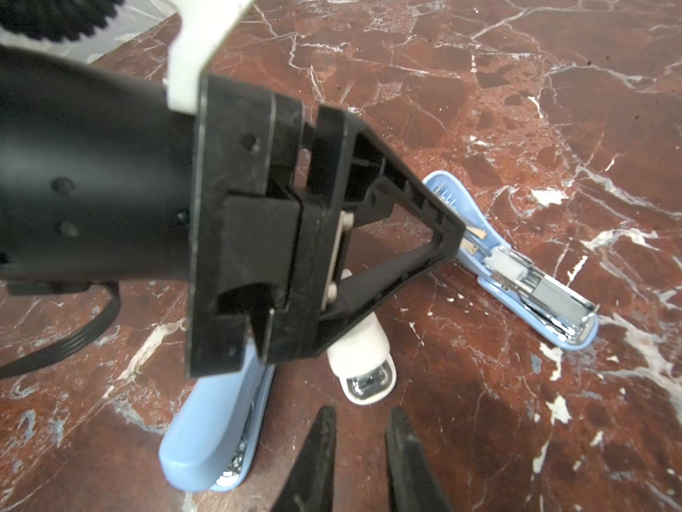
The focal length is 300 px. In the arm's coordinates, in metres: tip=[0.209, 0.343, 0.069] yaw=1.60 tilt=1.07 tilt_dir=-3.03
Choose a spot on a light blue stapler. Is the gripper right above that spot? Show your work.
Light blue stapler: at (545, 303)
Spot straight below the gripper: (372, 434)
Gap right in the picture ~ 0.092 m
Gap up in the picture ~ 0.051 m
Picture right, in the arm's axes = (cos(yaw), sin(yaw)) = (cos(1.60), sin(1.60)) = (-0.029, 1.000)
Picture up, in the arm's axes = (-sin(yaw), cos(yaw)) = (-1.000, -0.029)
Move = gap right * picture right + gap up * picture up = 0.092 * (-0.029, 1.000) + 0.051 * (-1.000, -0.029) = (-0.054, 0.091) m
New position = tip + move = (0.209, 0.343) + (-0.054, 0.091) = (0.155, 0.434) m
Distance to move = sqrt((-0.054)**2 + 0.091**2) = 0.106 m
Lined up (within 0.02 m)? 0.106 >= 0.02, so no
